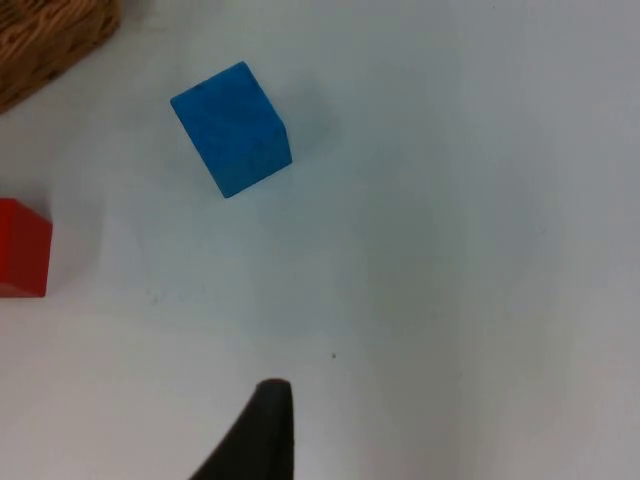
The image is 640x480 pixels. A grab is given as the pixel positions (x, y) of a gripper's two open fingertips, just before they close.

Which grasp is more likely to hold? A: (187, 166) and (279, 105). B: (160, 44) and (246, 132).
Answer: A

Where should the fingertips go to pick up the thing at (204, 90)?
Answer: [[183, 166], [287, 111]]

